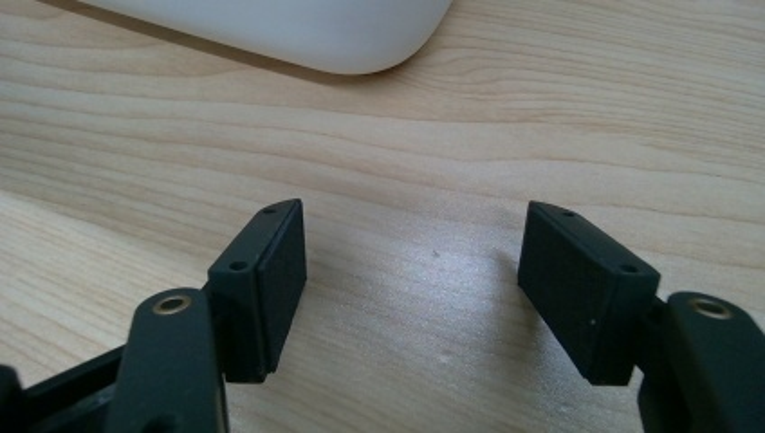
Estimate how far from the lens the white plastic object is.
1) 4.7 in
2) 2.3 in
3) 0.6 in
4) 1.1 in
1) 4.7 in
